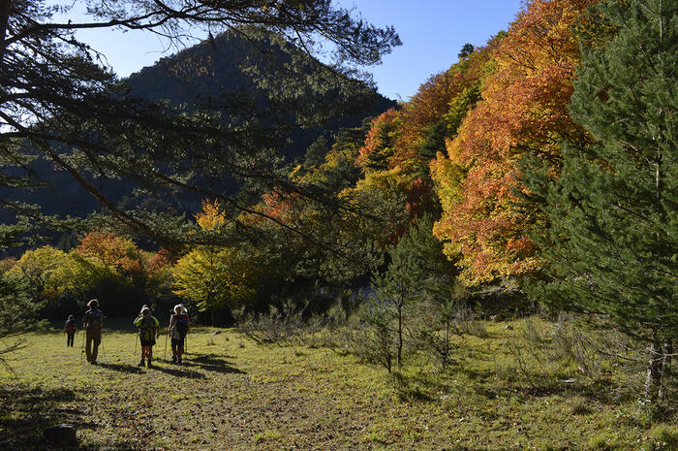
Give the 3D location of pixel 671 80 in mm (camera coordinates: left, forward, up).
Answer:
(-4193, 4762, 1831)

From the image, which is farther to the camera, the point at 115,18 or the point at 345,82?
the point at 345,82

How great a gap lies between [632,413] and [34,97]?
9.42 metres

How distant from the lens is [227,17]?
6582 mm

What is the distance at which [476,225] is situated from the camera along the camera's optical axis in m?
11.1

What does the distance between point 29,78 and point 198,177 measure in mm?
2553

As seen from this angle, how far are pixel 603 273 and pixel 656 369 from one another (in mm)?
1612

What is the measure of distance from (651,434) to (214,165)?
7.12 m

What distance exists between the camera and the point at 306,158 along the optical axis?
5212 centimetres

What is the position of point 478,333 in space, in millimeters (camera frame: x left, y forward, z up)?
(-4352, 11750, -3343)

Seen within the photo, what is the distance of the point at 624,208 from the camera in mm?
5113

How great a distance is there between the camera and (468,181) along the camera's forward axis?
1257 centimetres

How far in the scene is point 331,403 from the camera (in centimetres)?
759

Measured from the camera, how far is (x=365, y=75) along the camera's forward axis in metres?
7.47

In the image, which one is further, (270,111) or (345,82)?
(345,82)

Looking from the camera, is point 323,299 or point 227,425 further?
point 323,299

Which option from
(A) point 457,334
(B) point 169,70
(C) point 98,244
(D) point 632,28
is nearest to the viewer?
(D) point 632,28

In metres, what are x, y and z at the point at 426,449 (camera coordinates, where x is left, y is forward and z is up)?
(-1.24, 5.35, -3.17)

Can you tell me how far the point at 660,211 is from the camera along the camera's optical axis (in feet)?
16.3

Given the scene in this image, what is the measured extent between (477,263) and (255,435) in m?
7.64

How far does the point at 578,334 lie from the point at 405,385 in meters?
3.95

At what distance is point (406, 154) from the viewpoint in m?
30.5

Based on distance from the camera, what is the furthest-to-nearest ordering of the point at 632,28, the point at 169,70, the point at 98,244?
the point at 98,244, the point at 169,70, the point at 632,28
